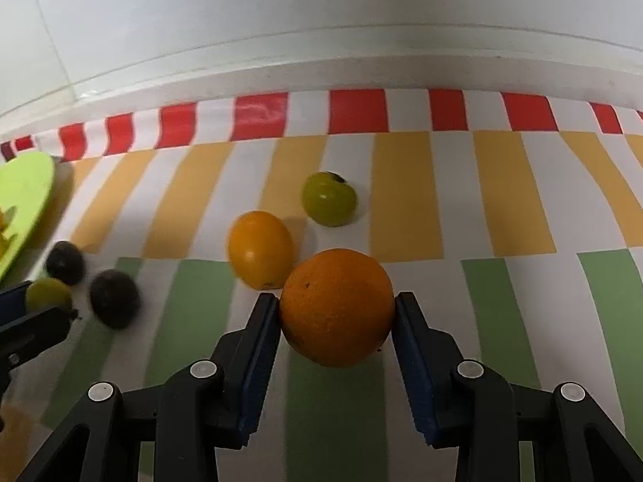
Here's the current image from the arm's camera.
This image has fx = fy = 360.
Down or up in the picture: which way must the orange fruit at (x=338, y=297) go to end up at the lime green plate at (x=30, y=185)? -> Up.
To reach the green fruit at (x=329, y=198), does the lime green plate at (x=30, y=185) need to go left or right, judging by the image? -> Right.
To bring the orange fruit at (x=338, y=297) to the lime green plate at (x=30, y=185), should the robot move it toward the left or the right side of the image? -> Left.
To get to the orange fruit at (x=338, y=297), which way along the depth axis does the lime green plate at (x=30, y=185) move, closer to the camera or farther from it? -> Closer.
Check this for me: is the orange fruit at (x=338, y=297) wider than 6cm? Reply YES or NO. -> NO.
